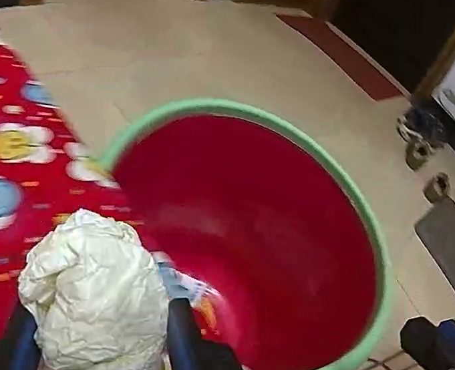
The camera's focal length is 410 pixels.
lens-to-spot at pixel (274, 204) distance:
41.9 cm.
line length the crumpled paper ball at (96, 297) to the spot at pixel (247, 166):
31.1 cm.
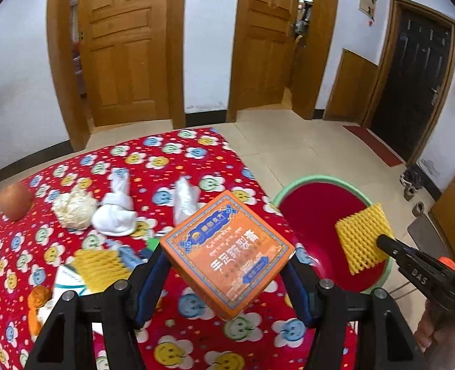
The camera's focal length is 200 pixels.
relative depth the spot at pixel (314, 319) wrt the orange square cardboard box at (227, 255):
-2.4 cm.
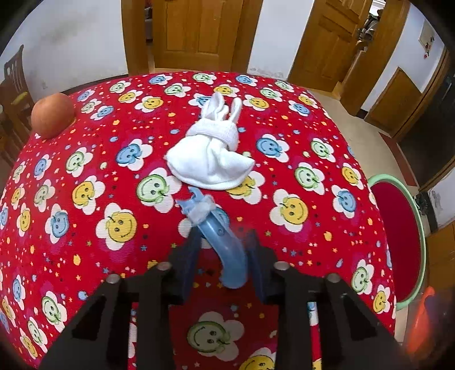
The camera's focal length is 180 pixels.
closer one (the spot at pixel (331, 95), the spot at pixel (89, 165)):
The spot at pixel (89, 165).
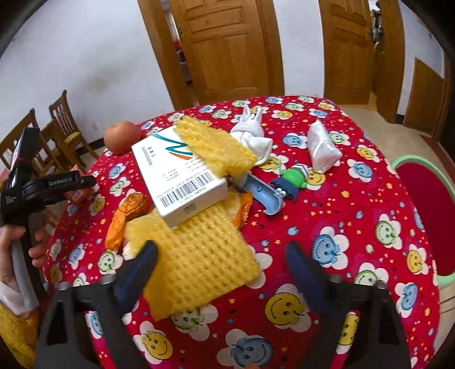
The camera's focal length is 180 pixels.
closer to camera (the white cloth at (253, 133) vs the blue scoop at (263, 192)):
The blue scoop.
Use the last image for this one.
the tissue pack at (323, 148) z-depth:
16.0 cm.
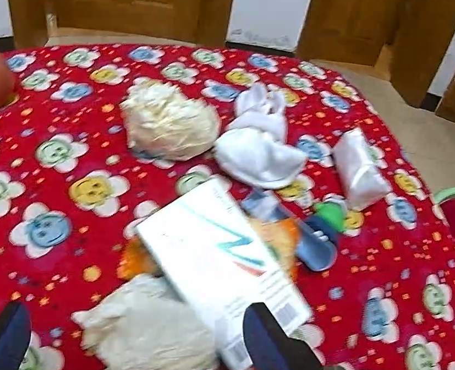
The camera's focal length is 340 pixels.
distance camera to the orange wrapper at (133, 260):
16.8 cm.
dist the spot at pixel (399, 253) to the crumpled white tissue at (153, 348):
21.2 cm.
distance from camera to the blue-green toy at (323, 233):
22.5 cm.
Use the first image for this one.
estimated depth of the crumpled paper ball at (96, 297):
9.6 cm.
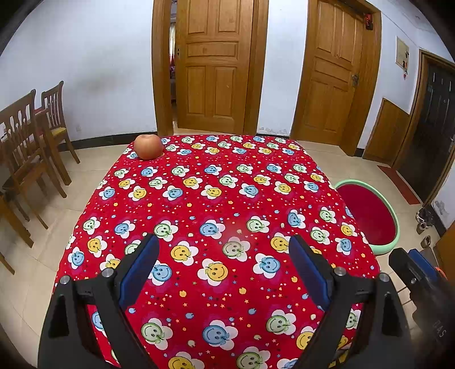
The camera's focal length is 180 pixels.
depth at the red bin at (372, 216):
40.1 cm.
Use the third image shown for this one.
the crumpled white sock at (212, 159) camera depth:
12.7 cm.
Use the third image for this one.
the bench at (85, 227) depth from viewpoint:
11.1 cm.
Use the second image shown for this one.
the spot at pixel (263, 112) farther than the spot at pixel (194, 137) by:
150.9 cm.
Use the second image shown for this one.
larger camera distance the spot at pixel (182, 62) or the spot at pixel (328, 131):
The spot at pixel (328, 131).
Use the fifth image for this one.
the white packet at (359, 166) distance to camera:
26.3 cm.
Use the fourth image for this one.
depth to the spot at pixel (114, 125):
28.1 cm.
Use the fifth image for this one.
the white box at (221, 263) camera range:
16.0 cm.
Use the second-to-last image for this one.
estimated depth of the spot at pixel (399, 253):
24.7 cm.
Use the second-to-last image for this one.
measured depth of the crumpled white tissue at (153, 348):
12.2 cm.
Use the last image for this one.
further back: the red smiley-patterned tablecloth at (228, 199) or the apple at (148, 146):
The apple.
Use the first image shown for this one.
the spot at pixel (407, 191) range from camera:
155.0 cm.
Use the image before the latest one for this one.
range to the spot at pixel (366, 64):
212.3 cm.
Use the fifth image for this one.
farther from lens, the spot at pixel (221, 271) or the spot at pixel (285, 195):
The spot at pixel (285, 195).
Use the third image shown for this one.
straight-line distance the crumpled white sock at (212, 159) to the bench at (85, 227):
12.3 cm.
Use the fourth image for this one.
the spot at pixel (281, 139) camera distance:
22.9 cm.
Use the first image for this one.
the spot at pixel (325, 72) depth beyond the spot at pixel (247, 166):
155.5 cm.
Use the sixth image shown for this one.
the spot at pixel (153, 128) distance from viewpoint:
157.5 cm.
